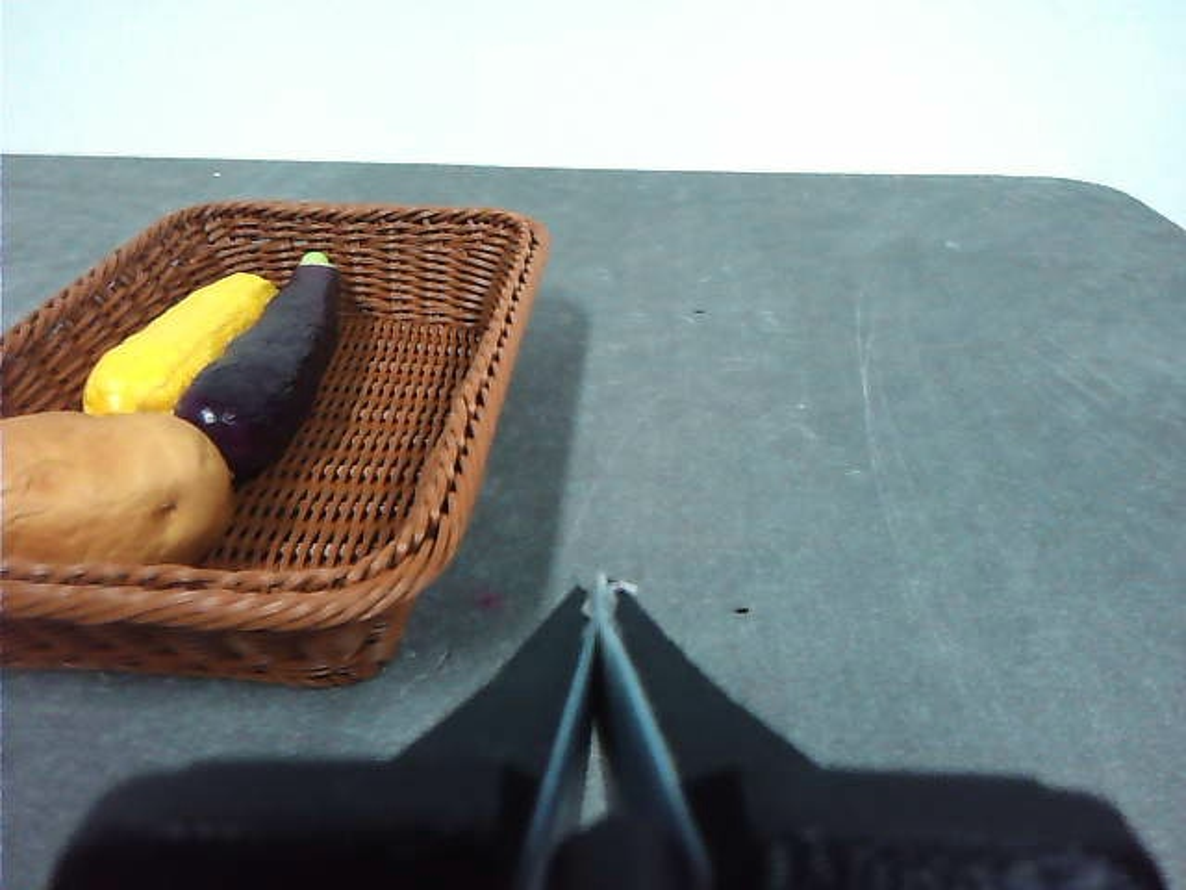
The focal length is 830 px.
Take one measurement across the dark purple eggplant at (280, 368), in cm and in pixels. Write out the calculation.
Physical size ~ 4.0 cm
Opposite edges: (242, 334), (314, 399)
Size in pixels = sqrt((314 - 242)**2 + (399 - 334)**2) = 97 px
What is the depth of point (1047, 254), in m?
0.58
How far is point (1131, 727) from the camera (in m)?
0.26
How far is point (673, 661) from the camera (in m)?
0.10
